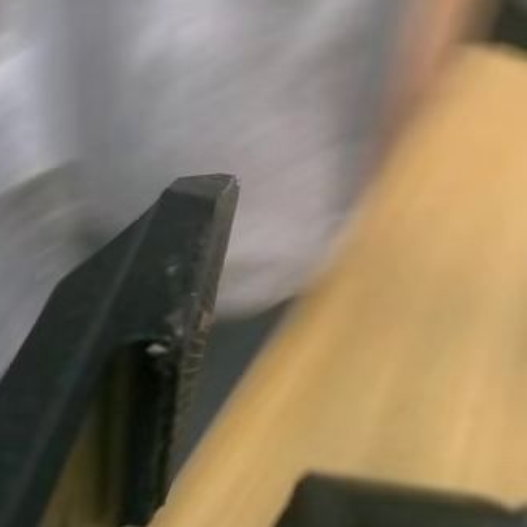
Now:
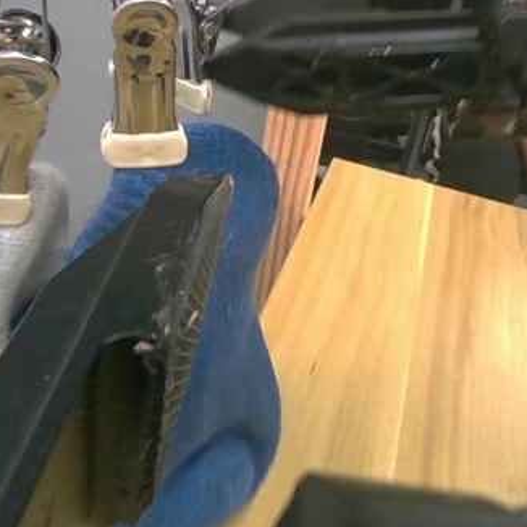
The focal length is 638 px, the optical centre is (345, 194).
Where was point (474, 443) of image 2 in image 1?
out of view
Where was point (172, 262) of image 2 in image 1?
on the gripper
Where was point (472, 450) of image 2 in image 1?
out of view
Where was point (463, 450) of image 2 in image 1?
out of view
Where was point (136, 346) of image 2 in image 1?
on the gripper
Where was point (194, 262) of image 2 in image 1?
on the gripper
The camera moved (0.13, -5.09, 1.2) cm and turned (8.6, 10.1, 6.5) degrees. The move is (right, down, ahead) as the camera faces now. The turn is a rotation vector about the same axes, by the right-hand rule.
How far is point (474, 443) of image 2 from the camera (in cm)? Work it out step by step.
Same point in image 1: out of view, so can't triangulate
Depth by eye: about 37.5 cm
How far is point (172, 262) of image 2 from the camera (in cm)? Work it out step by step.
Same point in image 1: it moves with the camera, so can't triangulate
Depth by eye: about 7.1 cm
